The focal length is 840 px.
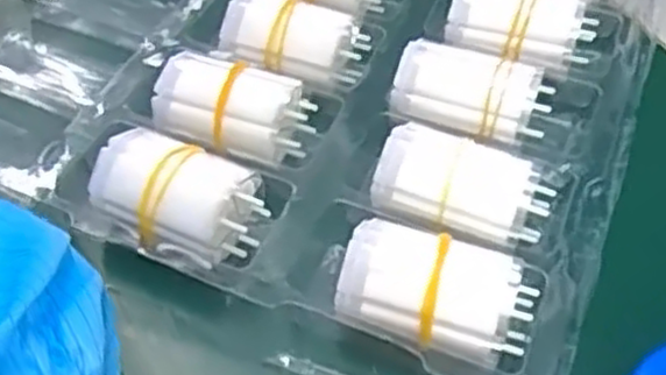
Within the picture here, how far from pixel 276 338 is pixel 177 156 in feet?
0.250

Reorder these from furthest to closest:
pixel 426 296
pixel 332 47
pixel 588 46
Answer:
pixel 588 46, pixel 332 47, pixel 426 296

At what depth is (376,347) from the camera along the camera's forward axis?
0.314m

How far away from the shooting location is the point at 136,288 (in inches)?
13.10

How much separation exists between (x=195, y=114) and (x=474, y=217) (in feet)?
0.394

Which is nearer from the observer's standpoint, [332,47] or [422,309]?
[422,309]

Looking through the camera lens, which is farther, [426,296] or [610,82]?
[610,82]

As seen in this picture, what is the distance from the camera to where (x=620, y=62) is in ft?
1.300

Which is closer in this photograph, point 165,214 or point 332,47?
point 165,214

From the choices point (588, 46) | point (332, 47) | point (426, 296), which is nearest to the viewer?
point (426, 296)

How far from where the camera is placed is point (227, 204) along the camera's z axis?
12.05 inches

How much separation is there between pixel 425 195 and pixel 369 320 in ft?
0.186

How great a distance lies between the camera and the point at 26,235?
0.815 feet

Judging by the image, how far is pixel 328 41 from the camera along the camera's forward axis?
0.373 m

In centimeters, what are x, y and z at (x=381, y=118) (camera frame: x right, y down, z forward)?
(2.0, -3.0, 36.3)

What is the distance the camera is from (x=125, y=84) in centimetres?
38.9

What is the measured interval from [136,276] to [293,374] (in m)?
0.080

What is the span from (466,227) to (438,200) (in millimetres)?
14

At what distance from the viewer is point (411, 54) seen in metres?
0.365

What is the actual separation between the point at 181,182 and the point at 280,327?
0.065 m

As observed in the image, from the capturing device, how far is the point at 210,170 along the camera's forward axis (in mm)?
311

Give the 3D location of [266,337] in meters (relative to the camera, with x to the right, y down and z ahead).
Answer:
(-0.025, 0.054, 0.313)

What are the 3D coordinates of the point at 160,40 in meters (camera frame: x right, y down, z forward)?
(-0.080, -0.068, 0.381)
